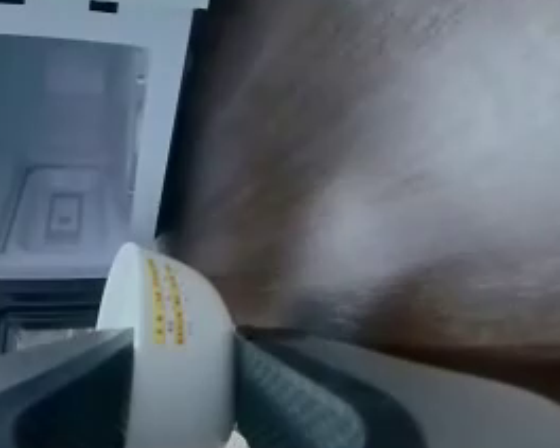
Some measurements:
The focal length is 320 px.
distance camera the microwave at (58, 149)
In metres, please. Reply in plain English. The z-distance from the camera to the microwave at (58, 149) is 0.47 m.
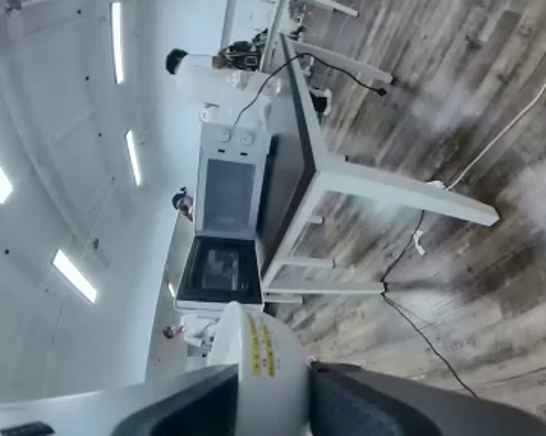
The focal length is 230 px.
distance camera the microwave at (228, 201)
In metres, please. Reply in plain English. The z-distance from the camera to the microwave at (228, 201) is 0.85 m.
